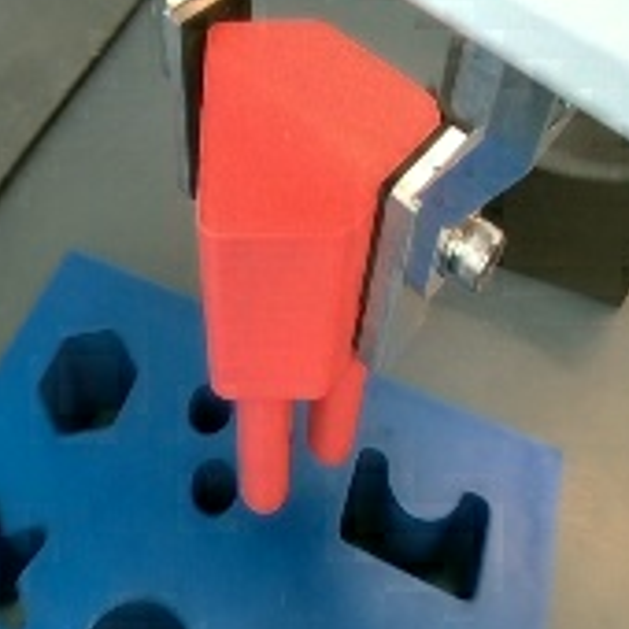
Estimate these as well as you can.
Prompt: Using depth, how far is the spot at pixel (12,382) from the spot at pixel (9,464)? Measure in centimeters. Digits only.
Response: 3.0

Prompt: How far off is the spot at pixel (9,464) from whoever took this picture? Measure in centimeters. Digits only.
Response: 22.0

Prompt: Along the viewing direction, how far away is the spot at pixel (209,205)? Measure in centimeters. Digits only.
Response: 11.4

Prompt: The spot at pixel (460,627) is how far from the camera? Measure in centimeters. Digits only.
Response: 19.7

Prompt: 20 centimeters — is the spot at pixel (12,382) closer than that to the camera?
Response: Nope

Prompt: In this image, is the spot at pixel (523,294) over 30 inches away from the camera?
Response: Nope

